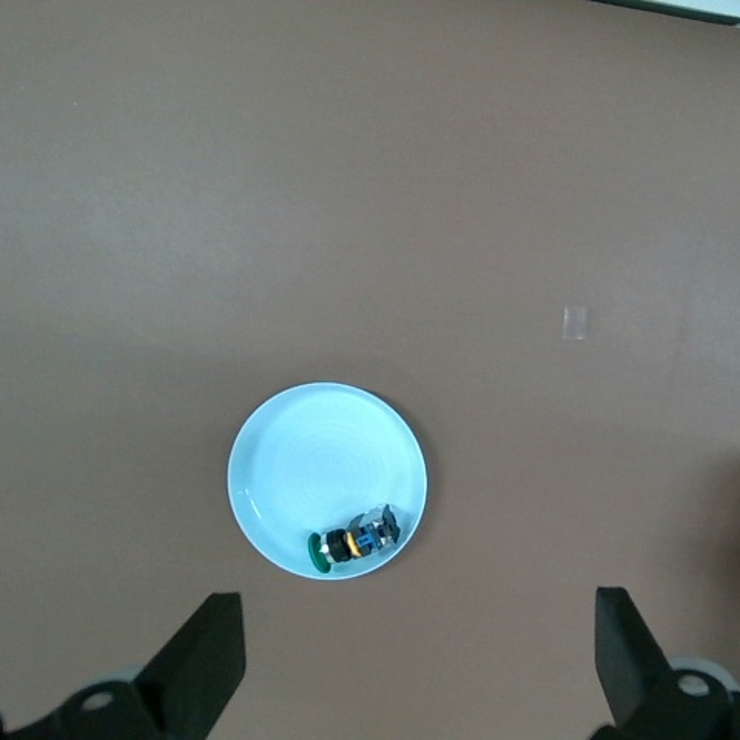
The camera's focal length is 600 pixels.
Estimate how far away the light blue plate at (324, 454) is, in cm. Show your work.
Real span ≈ 18.4 cm
Opposite edges: (228, 481), (426, 481)
Apparent span = 426 − 228 = 198 px
Depth = focal length × real span / apparent span = 600 × 18.4 / 198 = 55.8 cm
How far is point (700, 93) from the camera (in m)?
0.53
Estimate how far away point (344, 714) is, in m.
0.58
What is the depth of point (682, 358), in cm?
54.4
